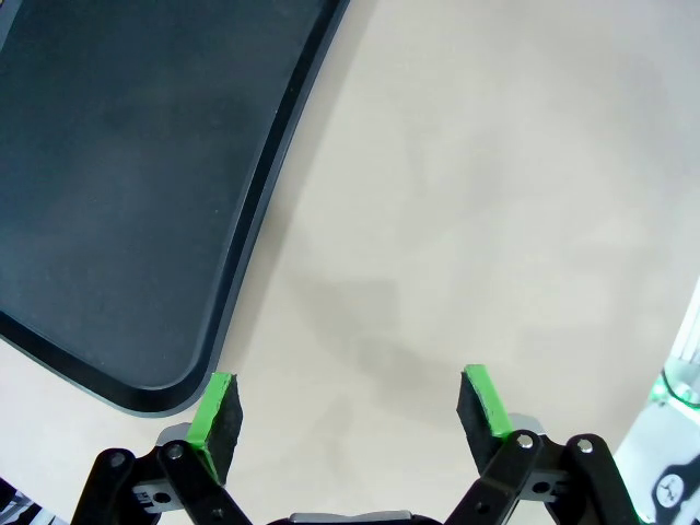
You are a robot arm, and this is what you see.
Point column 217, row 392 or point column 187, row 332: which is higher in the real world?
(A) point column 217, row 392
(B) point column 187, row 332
A
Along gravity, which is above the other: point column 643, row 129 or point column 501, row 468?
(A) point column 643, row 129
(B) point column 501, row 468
B
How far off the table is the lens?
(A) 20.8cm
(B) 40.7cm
A
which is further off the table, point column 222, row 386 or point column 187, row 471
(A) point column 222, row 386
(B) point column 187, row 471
B
